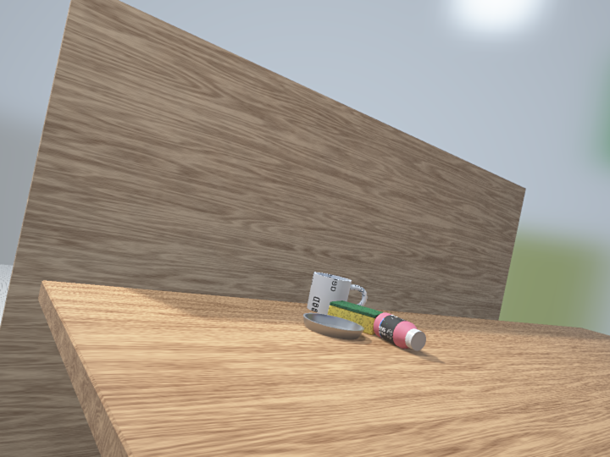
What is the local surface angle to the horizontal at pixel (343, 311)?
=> ~88 degrees
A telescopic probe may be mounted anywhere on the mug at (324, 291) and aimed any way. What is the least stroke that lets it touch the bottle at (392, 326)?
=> ~126 mm
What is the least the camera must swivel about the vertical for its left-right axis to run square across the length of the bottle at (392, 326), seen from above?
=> ~28 degrees
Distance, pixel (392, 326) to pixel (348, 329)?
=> ~78 mm
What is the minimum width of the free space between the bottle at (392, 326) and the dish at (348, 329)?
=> ~23 mm
